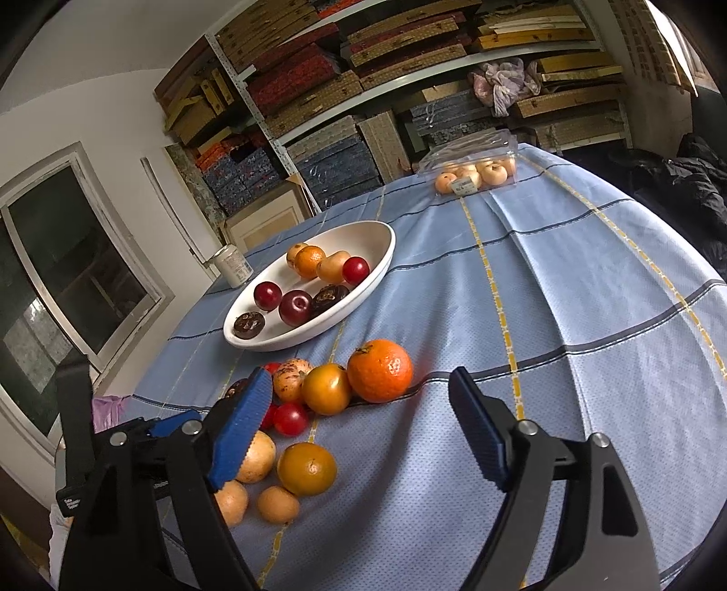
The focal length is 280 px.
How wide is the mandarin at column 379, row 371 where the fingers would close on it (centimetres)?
4.6 centimetres

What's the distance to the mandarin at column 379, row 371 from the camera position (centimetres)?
It's roughly 17.8 centimetres from the lens.

